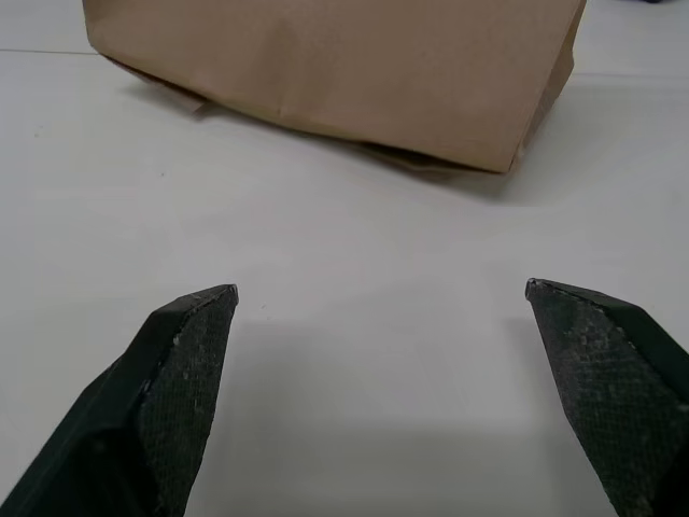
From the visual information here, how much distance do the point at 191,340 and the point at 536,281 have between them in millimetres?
78

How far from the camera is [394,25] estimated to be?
14.5 cm

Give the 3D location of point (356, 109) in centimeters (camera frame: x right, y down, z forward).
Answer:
(0.7, -5.6, 16.0)

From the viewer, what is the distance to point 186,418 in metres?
0.071

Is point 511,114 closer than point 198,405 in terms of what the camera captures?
No

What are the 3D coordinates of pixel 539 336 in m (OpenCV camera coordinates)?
(0.051, 0.020, 0.107)

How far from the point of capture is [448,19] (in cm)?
13.8

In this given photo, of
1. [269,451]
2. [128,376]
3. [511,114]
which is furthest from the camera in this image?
[511,114]

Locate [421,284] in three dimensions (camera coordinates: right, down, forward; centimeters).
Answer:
(2.5, 0.8, 12.6)

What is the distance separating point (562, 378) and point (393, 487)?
0.139ft

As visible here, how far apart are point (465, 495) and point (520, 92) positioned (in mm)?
118

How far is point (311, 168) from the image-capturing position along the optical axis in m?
0.173

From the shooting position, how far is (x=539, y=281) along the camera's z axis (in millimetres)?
97

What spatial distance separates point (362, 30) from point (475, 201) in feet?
0.242

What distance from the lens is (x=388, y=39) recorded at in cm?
14.8

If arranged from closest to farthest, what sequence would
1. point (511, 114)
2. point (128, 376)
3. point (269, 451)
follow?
1. point (128, 376)
2. point (269, 451)
3. point (511, 114)

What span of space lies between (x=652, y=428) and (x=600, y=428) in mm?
12

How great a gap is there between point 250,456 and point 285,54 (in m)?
0.146

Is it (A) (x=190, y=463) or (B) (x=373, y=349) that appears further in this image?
(B) (x=373, y=349)

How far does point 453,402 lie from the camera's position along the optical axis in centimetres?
10.1

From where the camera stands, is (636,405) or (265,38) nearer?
(636,405)

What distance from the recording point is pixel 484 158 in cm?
14.5

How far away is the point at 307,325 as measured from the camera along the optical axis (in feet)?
0.384
